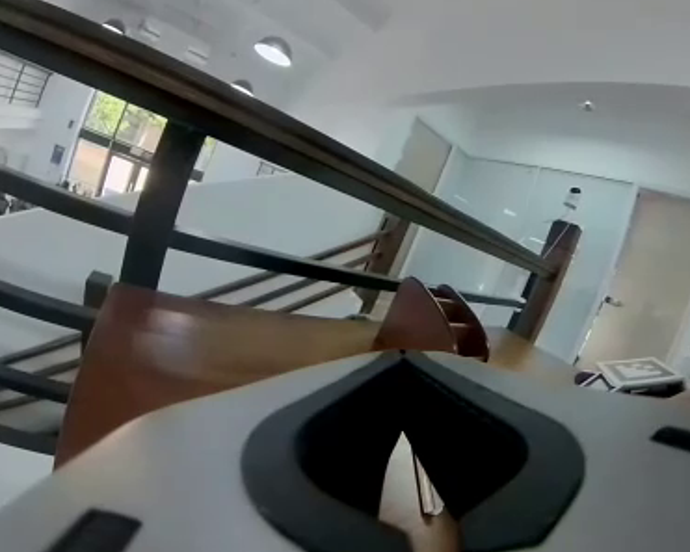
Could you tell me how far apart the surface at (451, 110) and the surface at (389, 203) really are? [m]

3.87 m

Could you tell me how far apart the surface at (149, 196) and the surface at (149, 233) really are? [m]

0.05 m

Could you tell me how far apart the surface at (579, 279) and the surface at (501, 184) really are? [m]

1.78 m

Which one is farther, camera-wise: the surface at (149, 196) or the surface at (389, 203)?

the surface at (389, 203)

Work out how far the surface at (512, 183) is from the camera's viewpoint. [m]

3.42 m

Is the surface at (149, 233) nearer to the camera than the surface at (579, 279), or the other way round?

the surface at (149, 233)

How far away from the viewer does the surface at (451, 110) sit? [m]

3.39 m

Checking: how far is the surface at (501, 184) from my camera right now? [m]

3.57 m

